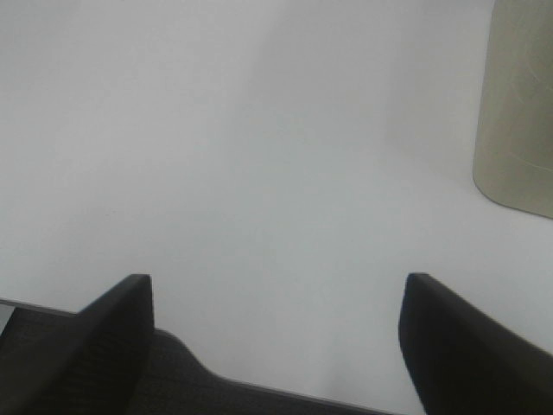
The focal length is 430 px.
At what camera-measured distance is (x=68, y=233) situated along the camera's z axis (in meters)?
0.378

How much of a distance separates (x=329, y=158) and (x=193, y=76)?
0.188 m

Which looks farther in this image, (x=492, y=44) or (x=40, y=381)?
(x=492, y=44)

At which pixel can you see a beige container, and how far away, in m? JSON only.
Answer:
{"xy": [518, 104], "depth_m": 0.316}

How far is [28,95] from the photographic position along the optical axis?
47.0cm

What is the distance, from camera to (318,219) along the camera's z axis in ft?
1.272

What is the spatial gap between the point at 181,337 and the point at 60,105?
0.288m

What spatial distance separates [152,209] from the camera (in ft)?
1.284

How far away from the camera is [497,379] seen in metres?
0.075

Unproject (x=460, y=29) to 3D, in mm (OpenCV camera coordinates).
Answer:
(228, -201, 539)

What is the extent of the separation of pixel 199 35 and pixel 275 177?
9.17 inches

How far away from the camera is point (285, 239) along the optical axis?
377mm

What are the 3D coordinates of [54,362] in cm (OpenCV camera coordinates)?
(-3.8, 2.9, 7.5)

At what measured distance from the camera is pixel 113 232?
0.379 meters

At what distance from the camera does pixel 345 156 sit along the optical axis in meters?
0.427

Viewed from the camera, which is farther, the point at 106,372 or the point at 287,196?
the point at 287,196

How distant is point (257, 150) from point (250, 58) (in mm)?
140
